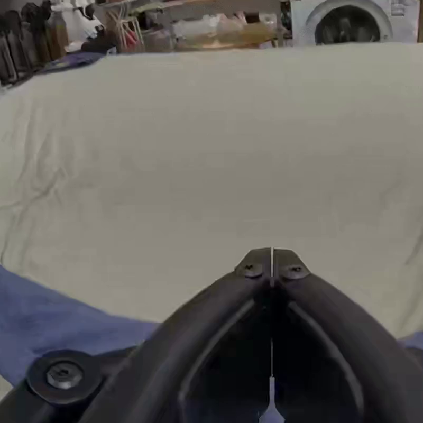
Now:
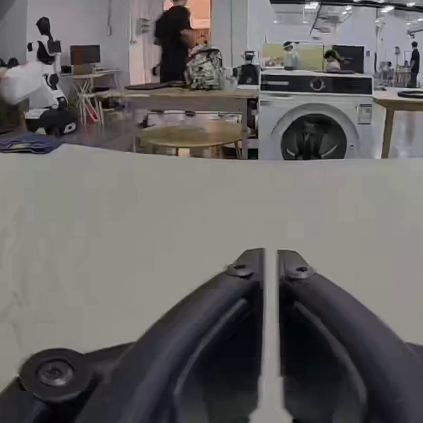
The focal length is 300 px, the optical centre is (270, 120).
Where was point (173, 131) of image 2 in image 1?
[208, 36]
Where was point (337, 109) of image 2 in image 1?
[369, 0]
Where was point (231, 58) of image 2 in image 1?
out of view
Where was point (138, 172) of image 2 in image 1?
[174, 66]
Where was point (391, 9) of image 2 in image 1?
out of view
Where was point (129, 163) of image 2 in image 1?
[167, 61]
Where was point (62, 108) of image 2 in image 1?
[101, 35]
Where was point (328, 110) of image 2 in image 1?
[360, 2]
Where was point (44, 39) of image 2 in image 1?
out of view
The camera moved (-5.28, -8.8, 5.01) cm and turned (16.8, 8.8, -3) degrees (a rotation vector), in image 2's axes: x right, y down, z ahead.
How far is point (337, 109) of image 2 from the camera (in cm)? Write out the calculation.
In image 1: (369, 0)
Lens distortion: too large to triangulate
Depth by eye ≈ 150.3 cm
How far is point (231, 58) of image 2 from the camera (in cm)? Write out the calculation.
In image 1: out of view, so can't triangulate
Depth by eye ≈ 636.4 cm
